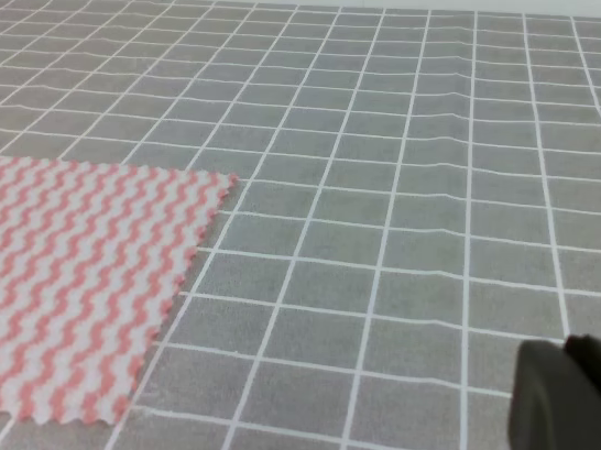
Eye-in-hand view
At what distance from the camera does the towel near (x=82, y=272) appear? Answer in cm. 37.0 centimetres
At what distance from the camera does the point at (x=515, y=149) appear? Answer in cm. 47.6 centimetres
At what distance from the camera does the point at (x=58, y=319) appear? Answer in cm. 34.0 centimetres
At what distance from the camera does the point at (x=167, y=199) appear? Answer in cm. 43.0 centimetres
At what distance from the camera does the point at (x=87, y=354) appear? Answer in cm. 31.8 centimetres
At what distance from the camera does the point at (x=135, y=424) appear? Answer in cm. 28.5 centimetres
